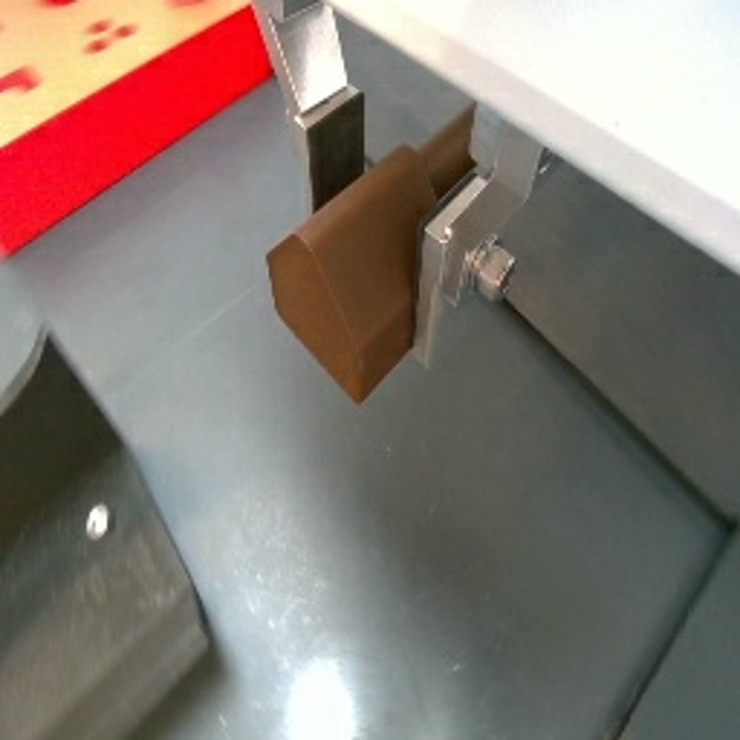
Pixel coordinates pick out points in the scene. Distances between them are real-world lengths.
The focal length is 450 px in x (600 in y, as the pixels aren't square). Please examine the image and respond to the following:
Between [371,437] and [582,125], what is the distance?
0.186m

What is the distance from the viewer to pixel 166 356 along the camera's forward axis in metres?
0.261

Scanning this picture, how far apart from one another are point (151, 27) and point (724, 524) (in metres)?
0.422

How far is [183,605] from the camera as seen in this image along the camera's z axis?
189mm

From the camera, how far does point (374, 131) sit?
0.322m

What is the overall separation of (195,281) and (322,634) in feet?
0.590

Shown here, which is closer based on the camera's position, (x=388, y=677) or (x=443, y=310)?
(x=443, y=310)

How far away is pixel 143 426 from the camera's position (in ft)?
0.794

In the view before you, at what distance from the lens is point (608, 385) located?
9.35 inches

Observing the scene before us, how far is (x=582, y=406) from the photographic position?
0.246 m

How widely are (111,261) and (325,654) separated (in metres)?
0.231

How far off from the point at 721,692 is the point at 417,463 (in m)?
0.135

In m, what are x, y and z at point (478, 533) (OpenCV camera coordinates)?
(0.056, 0.059, 0.217)

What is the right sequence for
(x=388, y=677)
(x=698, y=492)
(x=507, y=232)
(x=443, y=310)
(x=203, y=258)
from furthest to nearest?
(x=203, y=258) → (x=507, y=232) → (x=698, y=492) → (x=388, y=677) → (x=443, y=310)

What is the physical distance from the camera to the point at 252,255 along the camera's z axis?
0.970 ft

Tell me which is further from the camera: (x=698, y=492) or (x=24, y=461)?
(x=698, y=492)

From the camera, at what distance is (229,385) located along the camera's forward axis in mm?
253

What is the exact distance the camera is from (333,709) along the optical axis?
0.609ft

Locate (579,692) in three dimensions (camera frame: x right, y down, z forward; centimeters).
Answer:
(9.2, 10.2, 18.8)

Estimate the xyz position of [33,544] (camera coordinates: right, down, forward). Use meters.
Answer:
(-0.152, 0.061, 0.207)

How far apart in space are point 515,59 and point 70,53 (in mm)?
355

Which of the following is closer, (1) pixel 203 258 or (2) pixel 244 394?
(2) pixel 244 394

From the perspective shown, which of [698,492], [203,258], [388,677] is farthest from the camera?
[203,258]
